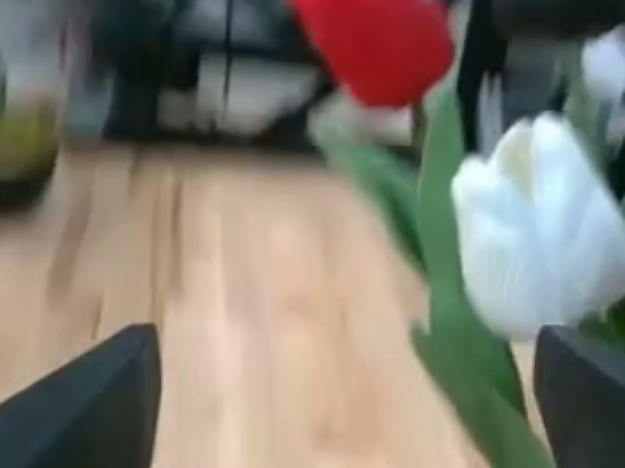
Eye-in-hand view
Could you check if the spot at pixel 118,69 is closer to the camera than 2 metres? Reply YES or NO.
YES

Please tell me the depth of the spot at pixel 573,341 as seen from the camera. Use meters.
0.100

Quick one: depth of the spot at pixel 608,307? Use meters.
0.146

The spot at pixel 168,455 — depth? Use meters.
0.389

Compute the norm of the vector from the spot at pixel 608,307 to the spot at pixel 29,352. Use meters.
0.390

